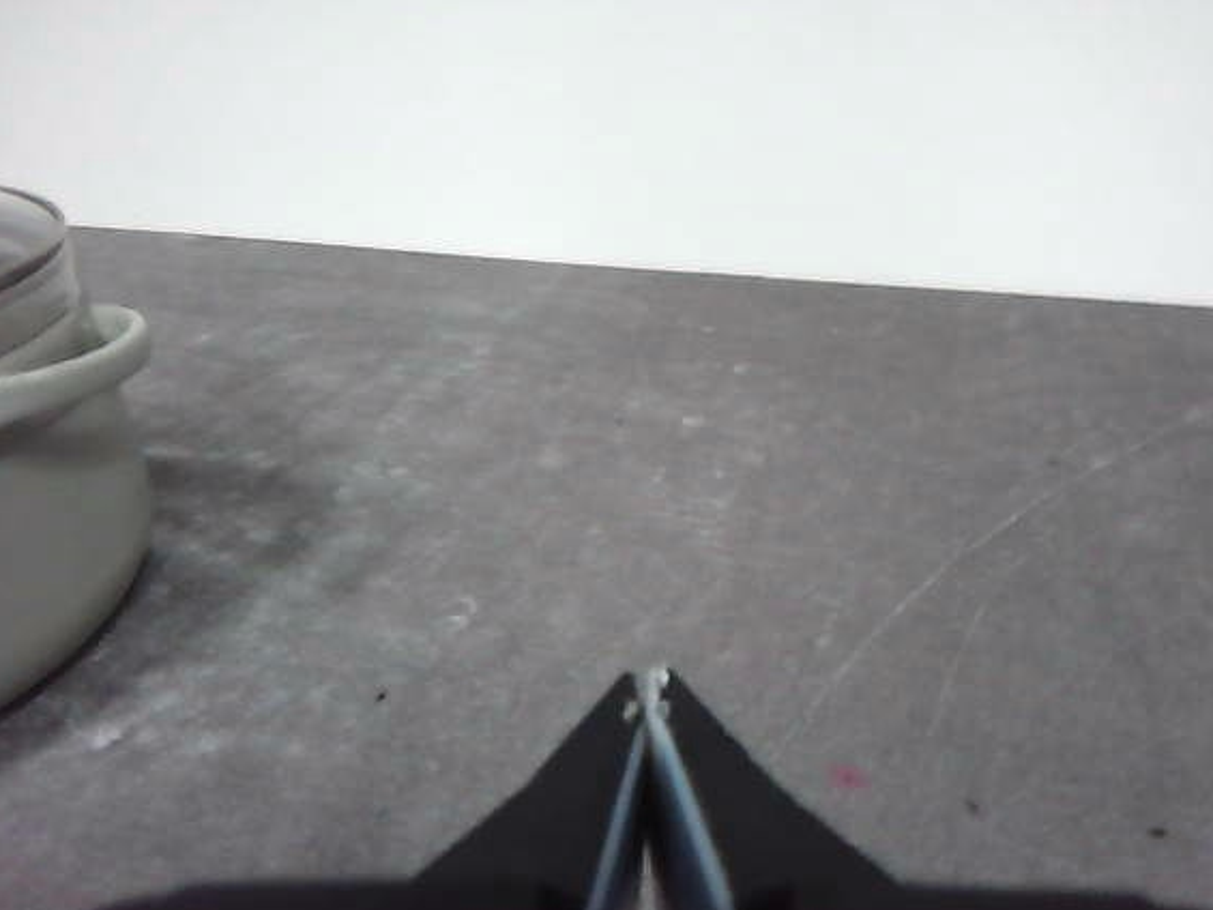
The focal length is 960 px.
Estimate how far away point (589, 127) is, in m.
0.74
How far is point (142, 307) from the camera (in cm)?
67.9
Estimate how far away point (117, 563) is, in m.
0.34
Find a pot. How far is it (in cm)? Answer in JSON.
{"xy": [41, 449], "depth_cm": 29.5}
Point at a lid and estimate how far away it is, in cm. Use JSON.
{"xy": [3, 232], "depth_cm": 35.0}
